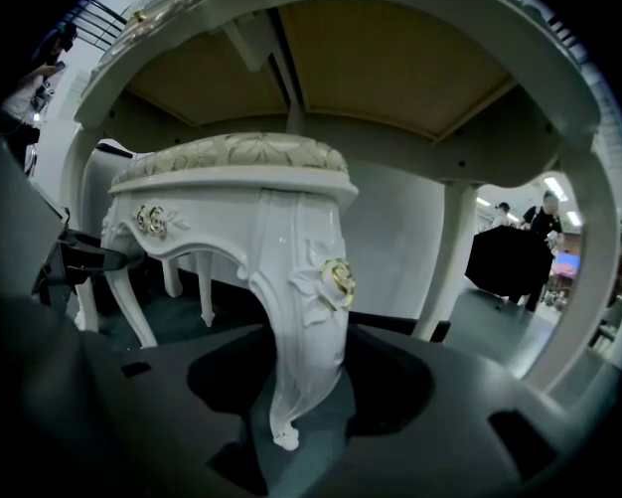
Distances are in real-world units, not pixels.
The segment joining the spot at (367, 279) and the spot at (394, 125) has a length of 407 mm.
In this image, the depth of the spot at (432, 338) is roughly 413 mm.
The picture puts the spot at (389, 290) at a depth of 429 mm.
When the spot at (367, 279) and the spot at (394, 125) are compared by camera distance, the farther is the spot at (367, 279).
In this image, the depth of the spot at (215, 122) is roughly 305 mm.
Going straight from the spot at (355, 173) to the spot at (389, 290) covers 367 mm.
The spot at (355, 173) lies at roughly 386 mm from the camera.
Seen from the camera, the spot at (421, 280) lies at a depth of 411 mm.
